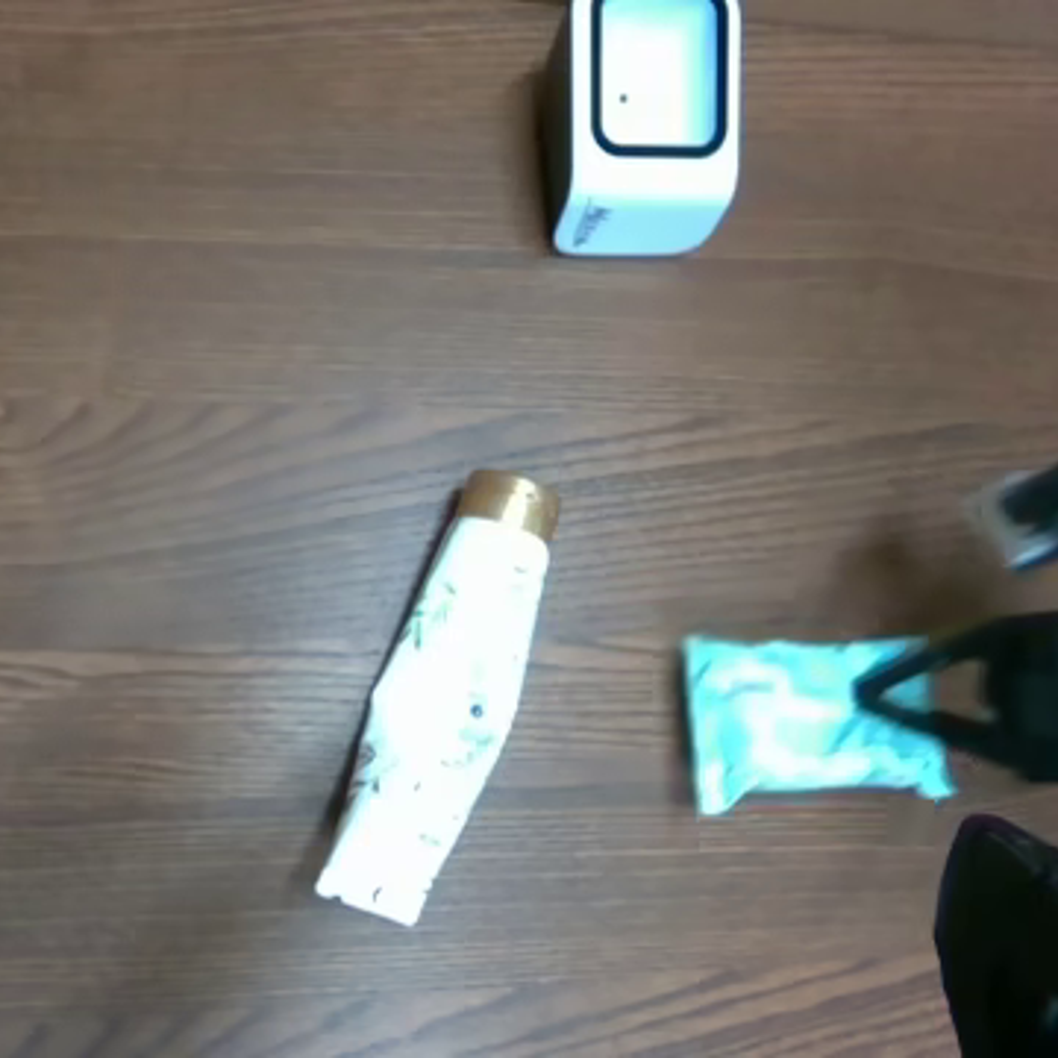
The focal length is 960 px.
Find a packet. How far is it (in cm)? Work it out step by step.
Location: (803, 724)
Edge pixels: (810, 642), (820, 789)
Apparent size = √((820 - 810)² + (789 - 642)²) = 147 px
Physical size ≈ 7.0 cm
Depth = focal length · physical size / apparent size = 960 · 7.0 / 147 = 45.7 cm
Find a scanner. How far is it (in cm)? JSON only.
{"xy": [645, 119], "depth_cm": 47.6}
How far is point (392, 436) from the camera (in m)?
0.495
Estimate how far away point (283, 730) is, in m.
0.457
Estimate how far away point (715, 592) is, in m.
0.505
